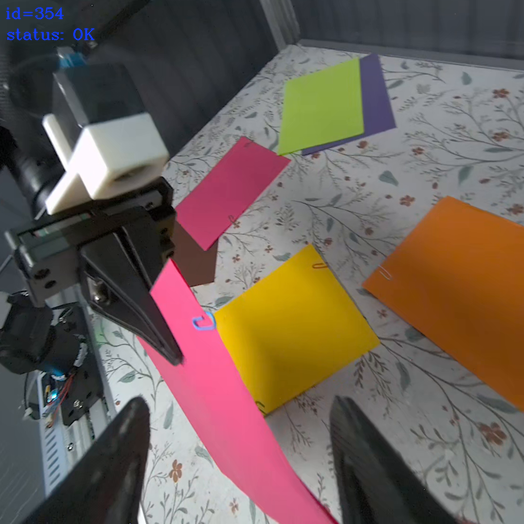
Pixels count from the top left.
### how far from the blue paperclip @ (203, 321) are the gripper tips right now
2.5 inches

